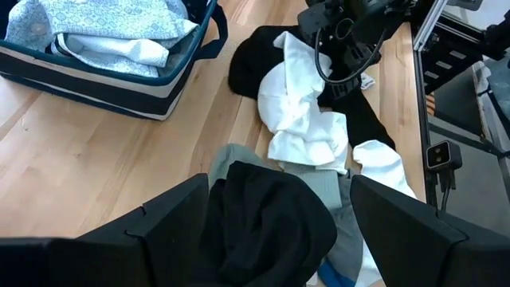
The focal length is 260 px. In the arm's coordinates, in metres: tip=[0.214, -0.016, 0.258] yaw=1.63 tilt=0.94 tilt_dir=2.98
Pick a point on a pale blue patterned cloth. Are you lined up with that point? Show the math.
Pale blue patterned cloth: at (53, 23)
Where the gripper would land if lowered vertically: (212, 260)
Gap right in the image: about -0.179 m
Gap up in the image: about 0.177 m
Image right, in the arm's axes = (cos(yaw), sin(yaw)) = (cos(1.63), sin(1.63)) = (-0.059, 0.998)
Image up, in the arm's axes = (-sin(yaw), cos(yaw)) = (-0.998, -0.059)
Move = gap right * image right + gap up * image up = -0.179 * (-0.059, 0.998) + 0.177 * (-0.998, -0.059) = (-0.166, -0.189) m
Goal = tip + move = (0.214, -0.016) + (-0.166, -0.189) = (0.048, -0.205) m
Distance to move = sqrt((-0.166)^2 + (-0.189)^2) = 0.252 m
Lined up (within 0.02 m)? 0.252 >= 0.02, so no
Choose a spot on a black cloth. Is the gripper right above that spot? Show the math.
Black cloth: at (269, 233)
Where the gripper would land if lowered vertically: (212, 260)
Gap right in the image: about 0.053 m
Gap up in the image: about 0.023 m
Image right, in the arm's axes = (cos(yaw), sin(yaw)) = (cos(1.63), sin(1.63)) = (-0.059, 0.998)
Image up, in the arm's axes = (-sin(yaw), cos(yaw)) = (-0.998, -0.059)
Move = gap right * image right + gap up * image up = 0.053 * (-0.059, 0.998) + 0.023 * (-0.998, -0.059) = (-0.026, 0.052) m
Goal = tip + move = (0.214, -0.016) + (-0.026, 0.052) = (0.188, 0.036) m
Distance to move = sqrt((-0.026)^2 + 0.052^2) = 0.058 m
Lined up (within 0.02 m)? 0.058 >= 0.02, so no
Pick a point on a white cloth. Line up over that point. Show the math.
White cloth: at (308, 143)
Where the gripper would land if lowered vertically: (212, 260)
Gap right in the image: about 0.130 m
Gap up in the image: about 0.171 m
Image right, in the arm's axes = (cos(yaw), sin(yaw)) = (cos(1.63), sin(1.63)) = (-0.059, 0.998)
Image up, in the arm's axes = (-sin(yaw), cos(yaw)) = (-0.998, -0.059)
Move = gap right * image right + gap up * image up = 0.130 * (-0.059, 0.998) + 0.171 * (-0.998, -0.059) = (-0.178, 0.120) m
Goal = tip + move = (0.214, -0.016) + (-0.178, 0.120) = (0.036, 0.104) m
Distance to move = sqrt((-0.178)^2 + 0.120^2) = 0.215 m
Lined up before the move (within 0.02 m)? 0.215 >= 0.02, so no
